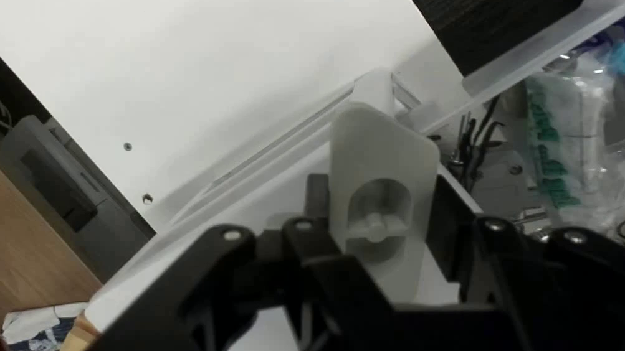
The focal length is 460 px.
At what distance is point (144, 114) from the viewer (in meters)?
0.38

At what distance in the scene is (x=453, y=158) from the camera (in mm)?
226

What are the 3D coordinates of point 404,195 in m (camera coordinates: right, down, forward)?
(0.032, 0.007, 0.161)

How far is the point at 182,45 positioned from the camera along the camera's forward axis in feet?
1.17

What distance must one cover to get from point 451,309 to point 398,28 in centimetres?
26.7

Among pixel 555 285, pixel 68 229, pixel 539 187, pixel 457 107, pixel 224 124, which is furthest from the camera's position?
pixel 68 229

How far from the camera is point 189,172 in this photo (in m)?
0.40

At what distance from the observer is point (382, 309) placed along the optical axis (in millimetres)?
86

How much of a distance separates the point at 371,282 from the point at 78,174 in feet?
3.53

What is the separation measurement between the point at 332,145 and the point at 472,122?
0.330 ft

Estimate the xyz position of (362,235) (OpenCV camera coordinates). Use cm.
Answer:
(1.8, 2.2, 16.4)

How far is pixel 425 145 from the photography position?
156 millimetres

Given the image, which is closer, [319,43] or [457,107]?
[457,107]

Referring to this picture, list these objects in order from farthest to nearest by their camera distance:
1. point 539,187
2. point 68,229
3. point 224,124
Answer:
point 68,229 > point 224,124 > point 539,187

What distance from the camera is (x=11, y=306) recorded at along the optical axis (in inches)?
23.84

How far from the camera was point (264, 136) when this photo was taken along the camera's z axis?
372 millimetres

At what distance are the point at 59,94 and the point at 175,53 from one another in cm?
11.9

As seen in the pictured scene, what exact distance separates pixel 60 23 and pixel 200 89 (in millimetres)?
127

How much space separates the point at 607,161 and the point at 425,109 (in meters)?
0.09

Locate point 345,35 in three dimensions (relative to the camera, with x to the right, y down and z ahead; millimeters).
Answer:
(24, -102, 334)

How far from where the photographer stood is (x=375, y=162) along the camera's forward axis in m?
0.16

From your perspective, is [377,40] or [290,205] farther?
[377,40]
